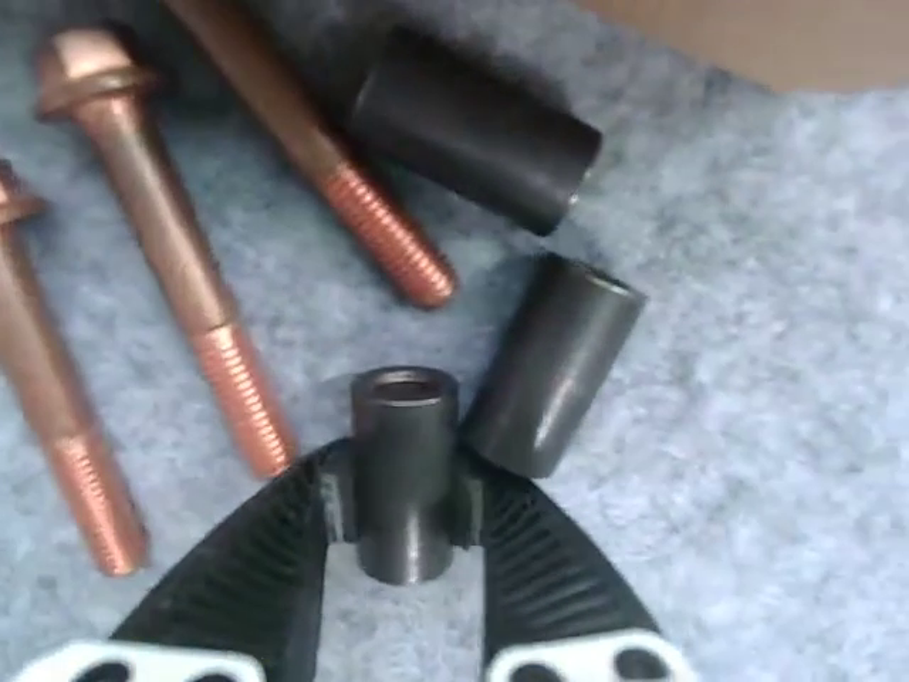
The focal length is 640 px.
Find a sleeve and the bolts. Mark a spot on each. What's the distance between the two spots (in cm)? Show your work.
Sleeve: at (405, 428), depth ~ 10.2 cm
Bolts: at (149, 242), depth ~ 10.3 cm
Gap in the image plane ~ 5.1 cm
Depth gap = 10.3 - 10.2 = 0.1 cm
Straight-line distance = sqrt(gap in the image plane**2 + depth gap**2) = sqrt(5.1**2 + 0.1**2) = 5.1 cm
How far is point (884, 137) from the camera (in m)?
0.10
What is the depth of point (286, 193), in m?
0.10
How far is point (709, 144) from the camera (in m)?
0.10
